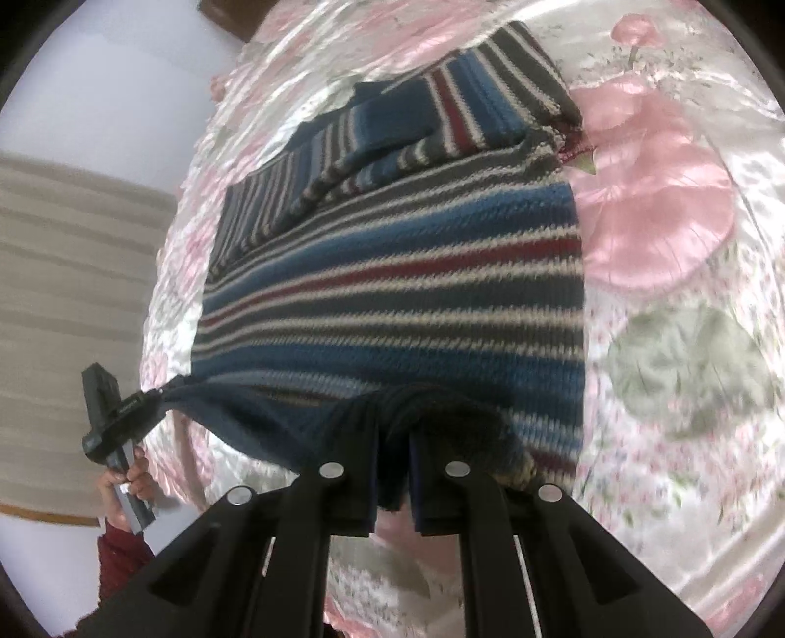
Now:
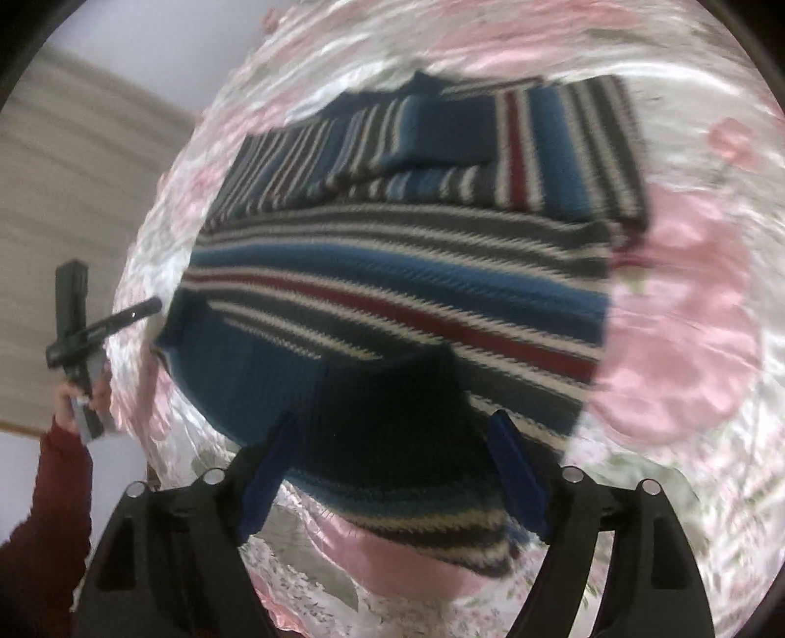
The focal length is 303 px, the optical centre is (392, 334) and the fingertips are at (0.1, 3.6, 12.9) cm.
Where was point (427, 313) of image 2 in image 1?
[417, 261]
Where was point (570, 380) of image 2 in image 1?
[557, 261]
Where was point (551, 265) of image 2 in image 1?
[508, 179]
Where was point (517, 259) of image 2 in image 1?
[478, 187]
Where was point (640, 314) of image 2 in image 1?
[602, 187]
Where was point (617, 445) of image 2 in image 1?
[633, 304]
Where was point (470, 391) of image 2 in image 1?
[472, 307]
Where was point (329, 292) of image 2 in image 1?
[329, 280]
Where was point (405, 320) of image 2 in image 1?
[398, 273]
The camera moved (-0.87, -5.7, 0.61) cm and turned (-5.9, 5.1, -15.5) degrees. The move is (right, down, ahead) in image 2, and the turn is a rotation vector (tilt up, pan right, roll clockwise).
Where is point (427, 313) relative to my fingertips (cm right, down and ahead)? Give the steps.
In image 1: (417, 261)
Lens distortion: small
Corrected for the turn = (417, 261) rotated by (5.9, -5.1, 15.5) degrees = (414, 234)
Disparity in y = 234 - 313 = -79 px
Pixels from centre = 234 - 334 = -100 px
Depth = (focal length · move down - pixels from centre · move ahead) / disparity = (303 · (-5.7) - (-100) · 0.61) / (-79) = (-1727.1 - (-61)) / (-79) = -1666.1 / (-79) = 21.1 cm
Right of the camera = (x - centre x) · depth / focal length = (427 - 392) · 21.1 / 303 = 2.4 cm
Down from the camera = (y - centre y) · depth / focal length = (313 - 334) · 21.1 / 303 = -1.5 cm
Offset = (right, down, depth) - fingertips = (2.4, -1.5, 21.1) - (0.1, 3.6, 12.9) = (2.3, -5.1, 8.2) cm
Between the fingers? no
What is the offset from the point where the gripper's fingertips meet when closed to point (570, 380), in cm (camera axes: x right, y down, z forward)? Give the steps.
In image 1: (557, 261)
Lens distortion: too large to triangulate
Depth ≈ 14.5 cm
Right of the camera ≈ 9.8 cm
Down from the camera ≈ 2.5 cm
Offset = (right, down, depth) - fingertips = (9.8, 2.5, 14.5) - (0.1, 3.6, 12.9) = (9.7, -1.1, 1.6) cm
Between the fingers? no
